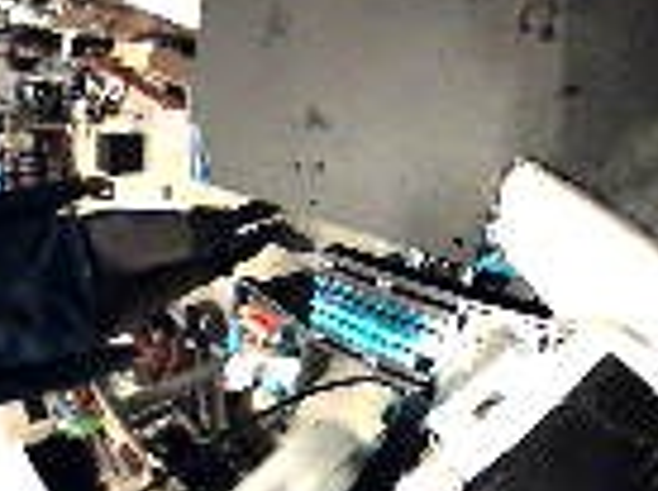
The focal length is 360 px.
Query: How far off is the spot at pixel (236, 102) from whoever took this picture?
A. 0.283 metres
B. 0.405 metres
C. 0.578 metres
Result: C.
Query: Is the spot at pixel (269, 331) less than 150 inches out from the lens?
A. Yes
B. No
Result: A.
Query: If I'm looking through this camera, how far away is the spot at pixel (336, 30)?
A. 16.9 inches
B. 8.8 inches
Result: A.
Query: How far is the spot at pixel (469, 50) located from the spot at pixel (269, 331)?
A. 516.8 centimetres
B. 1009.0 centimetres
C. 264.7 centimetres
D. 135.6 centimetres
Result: D.
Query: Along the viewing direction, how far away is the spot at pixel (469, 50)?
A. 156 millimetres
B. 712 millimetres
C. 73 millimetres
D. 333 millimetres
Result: D.
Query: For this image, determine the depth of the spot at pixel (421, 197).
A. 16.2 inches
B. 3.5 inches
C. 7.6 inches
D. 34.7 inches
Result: A.
